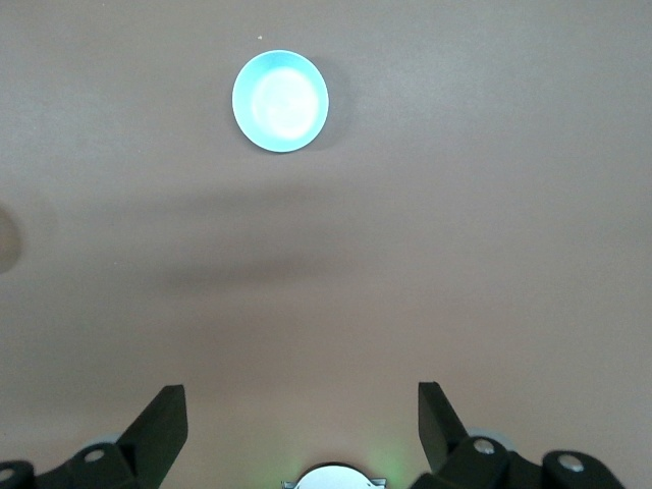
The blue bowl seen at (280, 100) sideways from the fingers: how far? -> It comes to 4.9 centimeters to the left.
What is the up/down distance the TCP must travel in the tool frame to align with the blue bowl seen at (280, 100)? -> 21.1 centimeters up in the tool frame.
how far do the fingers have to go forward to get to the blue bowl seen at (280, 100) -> Estimated 38.8 centimeters.
